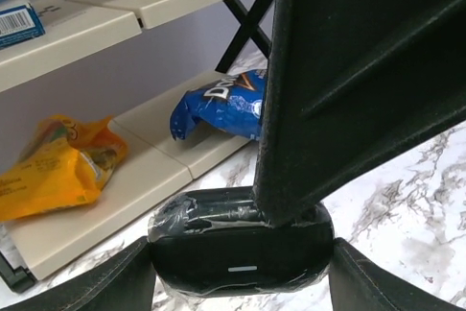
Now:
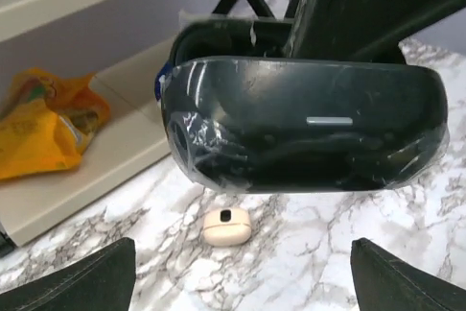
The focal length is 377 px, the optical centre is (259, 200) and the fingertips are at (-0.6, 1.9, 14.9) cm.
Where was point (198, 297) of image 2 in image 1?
out of view
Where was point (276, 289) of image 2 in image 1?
out of view
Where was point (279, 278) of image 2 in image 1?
[300, 300]
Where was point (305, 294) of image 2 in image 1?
out of view
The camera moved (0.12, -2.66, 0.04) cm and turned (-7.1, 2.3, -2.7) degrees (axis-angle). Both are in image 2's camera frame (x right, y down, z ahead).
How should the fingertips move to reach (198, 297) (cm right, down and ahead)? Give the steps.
In image 1: out of view, so can't triangulate
Depth by eye ≈ 38.1 cm
Right of the camera = (x - centre x) × depth / focal length = (198 - 259) × 38.1 / 377 = -6.2 cm
Down from the camera = (y - centre y) × depth / focal length = (297 - 200) × 38.1 / 377 = 9.8 cm
From the fingertips = (right, down, depth) - fingertips = (-6.2, 9.8, 38.1) - (-0.6, 1.9, 14.9) = (-5.6, 7.9, 23.2) cm
Between the fingers? no
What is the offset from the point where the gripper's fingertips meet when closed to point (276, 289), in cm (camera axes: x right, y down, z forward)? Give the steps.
In image 1: out of view, so can't triangulate
Depth by eye ≈ 38.0 cm
Right of the camera = (x - centre x) × depth / focal length = (276 - 259) × 38.0 / 377 = 1.7 cm
Down from the camera = (y - centre y) × depth / focal length = (289 - 200) × 38.0 / 377 = 9.0 cm
From the fingertips = (right, down, depth) - fingertips = (1.7, 9.0, 38.0) - (-0.6, 1.9, 14.9) = (2.3, 7.1, 23.1) cm
Between the fingers? no
